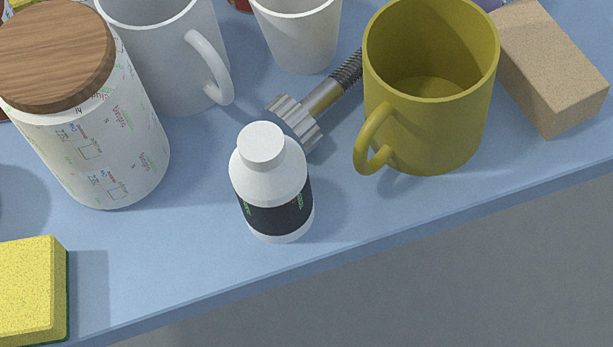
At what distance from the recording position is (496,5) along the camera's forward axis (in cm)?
62.4

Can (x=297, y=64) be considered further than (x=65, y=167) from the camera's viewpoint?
Yes

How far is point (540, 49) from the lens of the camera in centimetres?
60.2

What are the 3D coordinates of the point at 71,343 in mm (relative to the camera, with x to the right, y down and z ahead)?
(-165, 119, 573)

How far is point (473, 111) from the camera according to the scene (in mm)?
544

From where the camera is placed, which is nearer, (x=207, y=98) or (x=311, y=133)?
(x=311, y=133)

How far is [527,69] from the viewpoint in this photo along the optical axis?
595 mm

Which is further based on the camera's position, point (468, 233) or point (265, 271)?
point (468, 233)

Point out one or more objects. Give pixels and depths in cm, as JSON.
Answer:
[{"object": "mug", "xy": [426, 68], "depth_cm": 63.4}, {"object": "bottle", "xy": [272, 183], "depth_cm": 52.1}]

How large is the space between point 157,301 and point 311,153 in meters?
0.16

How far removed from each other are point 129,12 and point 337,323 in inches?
34.38

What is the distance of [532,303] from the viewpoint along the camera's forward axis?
137.8 cm

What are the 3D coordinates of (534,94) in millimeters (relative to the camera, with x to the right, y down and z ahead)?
(165, -57, 592)

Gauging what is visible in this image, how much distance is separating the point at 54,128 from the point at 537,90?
0.33 meters

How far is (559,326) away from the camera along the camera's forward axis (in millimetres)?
1356

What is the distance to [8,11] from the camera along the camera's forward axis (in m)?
0.60

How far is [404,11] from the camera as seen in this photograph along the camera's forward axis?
0.57 metres

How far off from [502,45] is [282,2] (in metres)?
0.18
